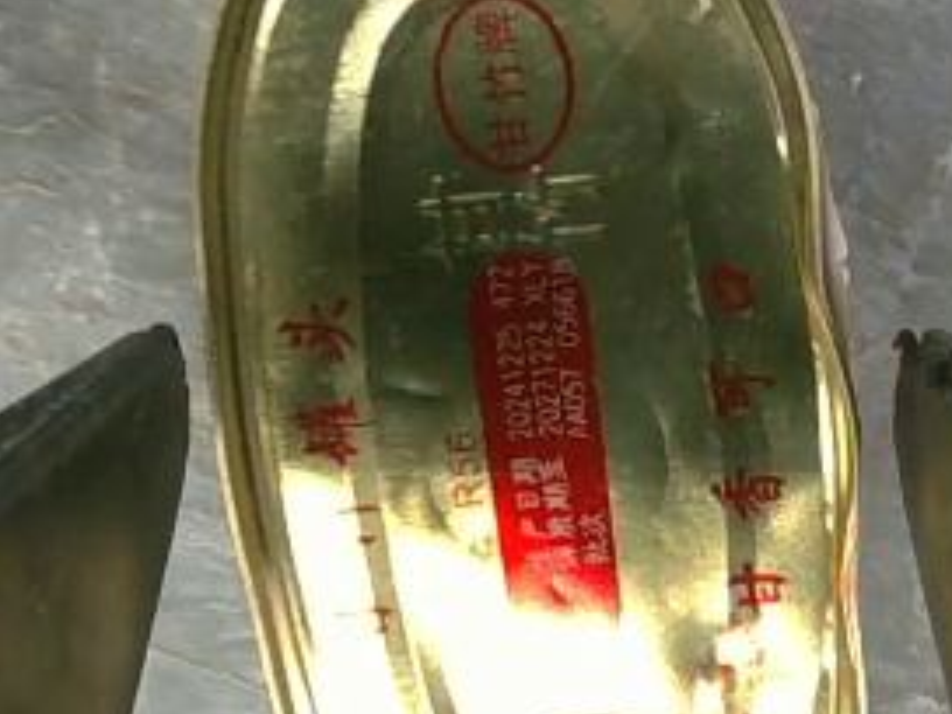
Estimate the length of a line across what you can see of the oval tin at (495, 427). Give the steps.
Actual size ≈ 6.9 cm
Edges: (226, 456), (849, 389)
Apparent size = √((849 - 226)² + (456 - 389)²) = 627 px
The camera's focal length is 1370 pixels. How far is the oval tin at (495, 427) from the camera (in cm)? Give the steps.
Depth = focal length · actual size / apparent size = 1370 · 6.9 / 627 = 15.1 cm
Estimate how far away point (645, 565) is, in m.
0.148
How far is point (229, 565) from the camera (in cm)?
20.6
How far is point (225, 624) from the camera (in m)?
0.209
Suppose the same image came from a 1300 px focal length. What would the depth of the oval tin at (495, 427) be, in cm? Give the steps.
Depth = focal length · actual size / apparent size = 1300 · 6.9 / 627 = 14.3 cm
